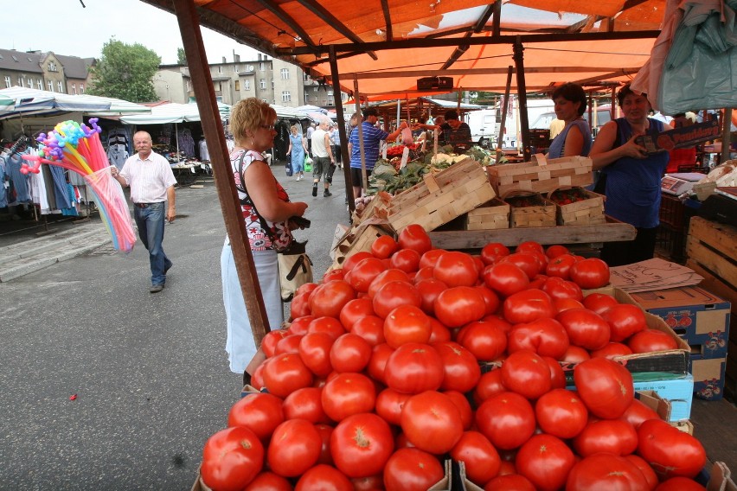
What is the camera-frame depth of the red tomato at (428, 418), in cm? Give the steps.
Opposite edges: (432, 390), (432, 454)
Real size across the view: about 17.9 cm
Size in pixels = 454 - 390 = 64 px
Focal length: about 480 px
Depth = focal length * real size / size in pixels = 480 * 17.9 / 64 = 134.2 cm
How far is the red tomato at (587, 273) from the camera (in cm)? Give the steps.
Opposite edges: (570, 273), (610, 273)
Real size across the view: about 19.1 cm
Size in pixels = 610 - 570 = 40 px
Depth = focal length * real size / size in pixels = 480 * 19.1 / 40 = 229.2 cm
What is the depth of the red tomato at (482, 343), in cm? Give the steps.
Opposite edges: (457, 340), (507, 340)
Real size across the view: about 17.9 cm
Size in pixels = 507 - 457 = 50 px
Depth = focal length * real size / size in pixels = 480 * 17.9 / 50 = 171.8 cm
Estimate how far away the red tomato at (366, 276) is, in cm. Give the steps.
Opposite edges: (382, 260), (355, 290)
Real size across the view: about 18.7 cm
Size in pixels = sqrt((382 - 355)^2 + (290 - 260)^2) = 40 px
Depth = focal length * real size / size in pixels = 480 * 18.7 / 40 = 224.4 cm
